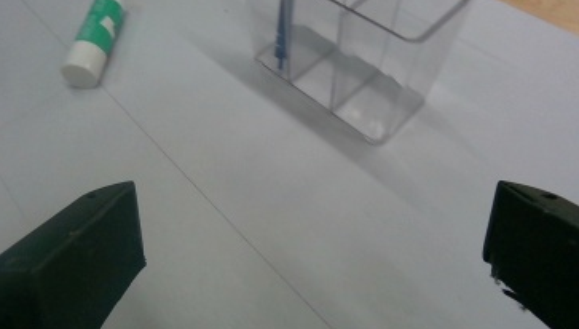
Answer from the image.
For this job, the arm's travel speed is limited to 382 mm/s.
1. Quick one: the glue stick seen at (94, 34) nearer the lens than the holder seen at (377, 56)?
nope
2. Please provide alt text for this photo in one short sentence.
Two dark gripper fingers face a white surface with a clear divided container and a green-and-white glue stick.
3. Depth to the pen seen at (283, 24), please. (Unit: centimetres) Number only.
22.1
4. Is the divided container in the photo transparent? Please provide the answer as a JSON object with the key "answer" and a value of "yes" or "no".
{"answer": "yes"}
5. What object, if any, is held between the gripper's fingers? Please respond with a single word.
Nothing
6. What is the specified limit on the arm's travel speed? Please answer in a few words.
382 mm/s
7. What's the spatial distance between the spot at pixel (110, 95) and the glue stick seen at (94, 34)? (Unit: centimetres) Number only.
5.0
